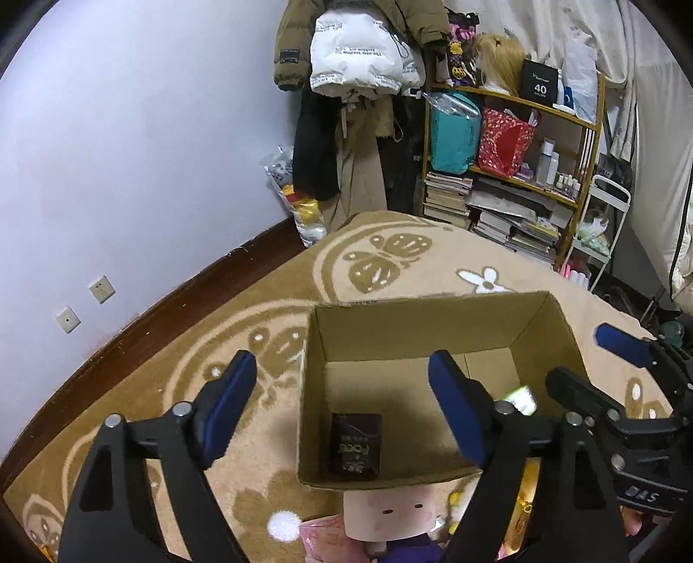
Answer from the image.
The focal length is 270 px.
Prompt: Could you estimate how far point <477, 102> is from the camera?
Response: 0.754 m

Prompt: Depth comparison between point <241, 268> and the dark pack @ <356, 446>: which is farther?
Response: Point <241, 268>

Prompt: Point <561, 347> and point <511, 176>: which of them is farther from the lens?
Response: Point <511, 176>

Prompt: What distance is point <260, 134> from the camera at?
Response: 0.997 m

